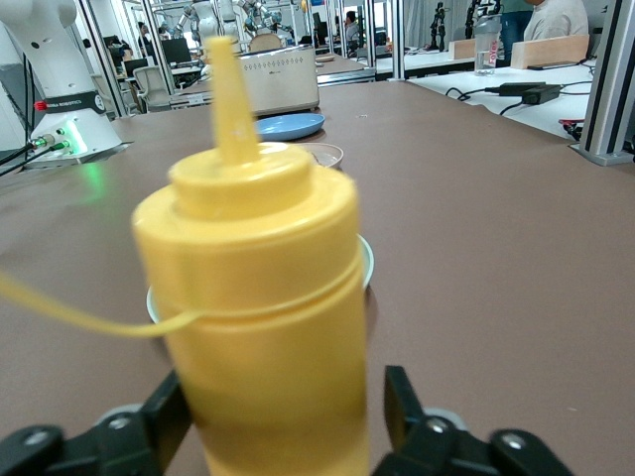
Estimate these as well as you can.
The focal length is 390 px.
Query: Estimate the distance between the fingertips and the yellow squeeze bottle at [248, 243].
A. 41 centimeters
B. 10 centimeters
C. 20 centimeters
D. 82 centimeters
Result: B
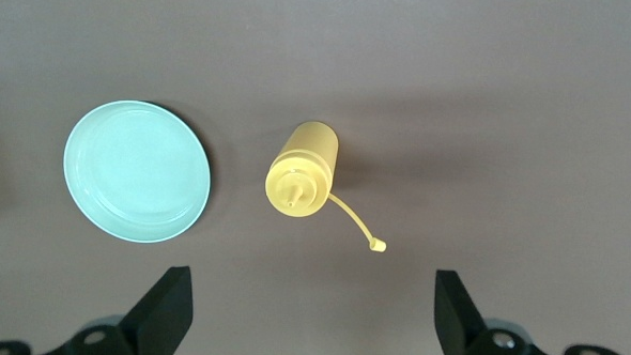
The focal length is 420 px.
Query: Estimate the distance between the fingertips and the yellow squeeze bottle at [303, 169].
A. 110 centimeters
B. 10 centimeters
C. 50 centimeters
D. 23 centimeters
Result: D
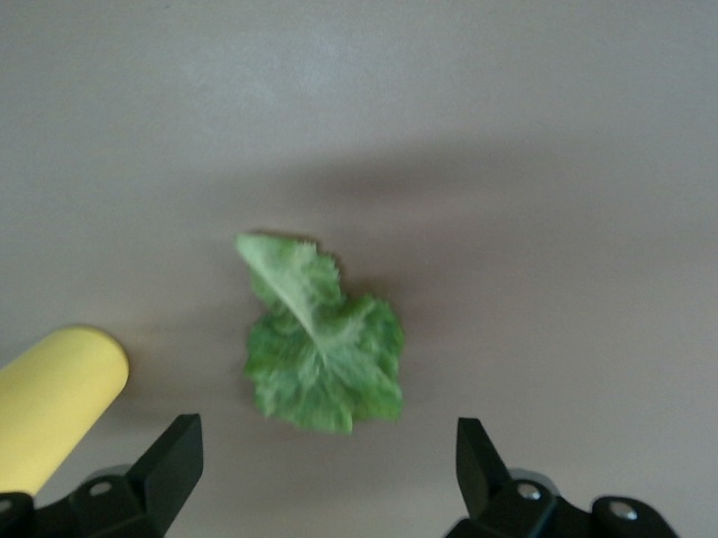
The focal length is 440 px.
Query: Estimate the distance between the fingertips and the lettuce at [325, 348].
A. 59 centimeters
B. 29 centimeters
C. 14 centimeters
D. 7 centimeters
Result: C
